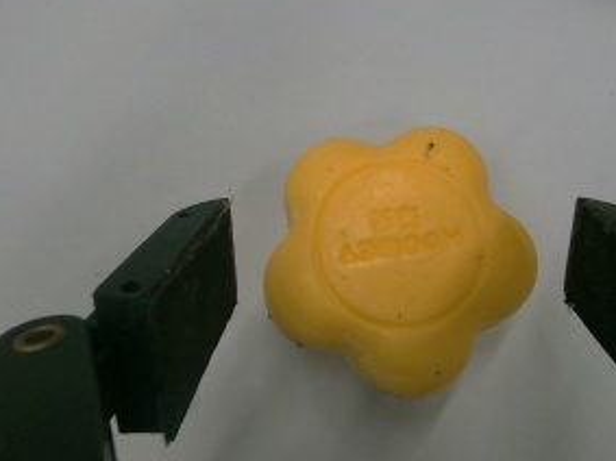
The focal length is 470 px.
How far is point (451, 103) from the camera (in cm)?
15.4
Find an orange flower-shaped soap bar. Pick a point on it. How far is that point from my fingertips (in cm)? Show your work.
Where the fingertips would meet: pixel (390, 231), depth: about 11.4 cm
Orange flower-shaped soap bar: pixel (403, 264), depth: about 10.3 cm
Ahead = object depth - fingertip depth = 10.3 - 11.4 = -1.1 cm
Right of the fingertips: about 0.2 cm
Down from the fingertips: about 0.6 cm
Total distance = sqrt(ahead^2 + right^2 + down^2) = sqrt((-1.1)^2 + 0.2^2 + 0.6^2) = 1.3 cm
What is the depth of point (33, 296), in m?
0.137
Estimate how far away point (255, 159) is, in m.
0.149
